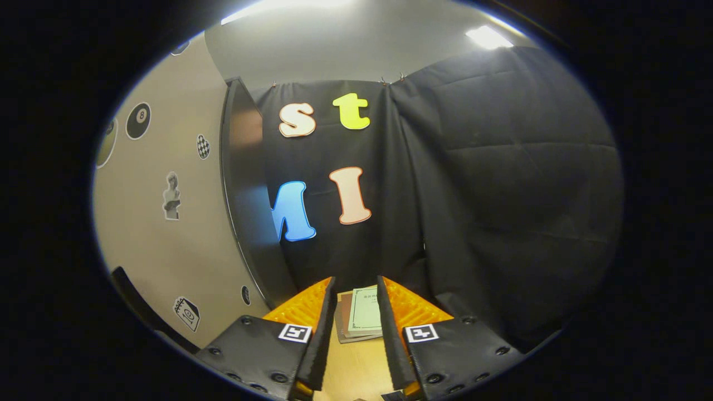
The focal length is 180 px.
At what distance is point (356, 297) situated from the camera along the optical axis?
0.859ft

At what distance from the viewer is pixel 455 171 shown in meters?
0.288

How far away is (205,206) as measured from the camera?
0.088 m

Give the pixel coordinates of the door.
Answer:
(161, 250)

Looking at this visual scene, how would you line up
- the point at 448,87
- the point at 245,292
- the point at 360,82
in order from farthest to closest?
the point at 360,82, the point at 448,87, the point at 245,292

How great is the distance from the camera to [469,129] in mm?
240

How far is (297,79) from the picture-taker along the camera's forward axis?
321 millimetres

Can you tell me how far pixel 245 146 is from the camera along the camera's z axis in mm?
157

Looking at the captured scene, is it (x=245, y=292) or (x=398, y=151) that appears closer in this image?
(x=245, y=292)

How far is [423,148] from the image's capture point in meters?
0.337

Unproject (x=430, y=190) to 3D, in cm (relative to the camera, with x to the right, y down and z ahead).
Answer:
(14.7, -3.2, 33.6)

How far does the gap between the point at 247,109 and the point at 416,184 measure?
33.7cm

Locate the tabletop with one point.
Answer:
(351, 367)

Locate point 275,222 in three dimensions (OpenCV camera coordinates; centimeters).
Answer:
(-16.1, 3.9, 32.2)

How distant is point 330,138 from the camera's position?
355mm

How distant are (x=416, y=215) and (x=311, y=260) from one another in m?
0.249

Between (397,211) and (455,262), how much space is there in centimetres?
17.6

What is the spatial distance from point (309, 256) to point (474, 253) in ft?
1.090

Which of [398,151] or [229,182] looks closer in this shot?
[229,182]
